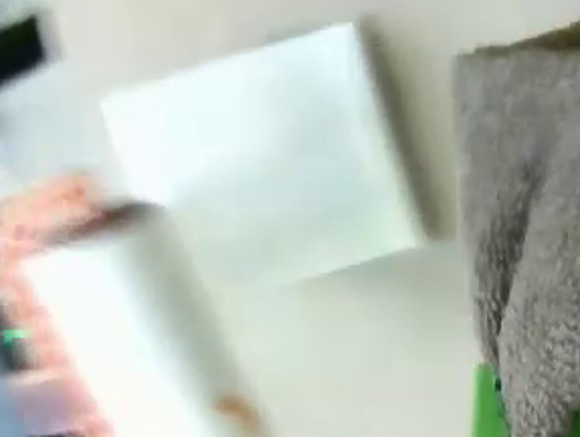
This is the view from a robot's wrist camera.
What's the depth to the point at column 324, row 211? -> 12.5in
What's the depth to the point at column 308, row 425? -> 20.7in
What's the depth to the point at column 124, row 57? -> 22.2in
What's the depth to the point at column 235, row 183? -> 12.7in
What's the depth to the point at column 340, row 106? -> 12.3in
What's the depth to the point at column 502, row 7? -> 9.9in
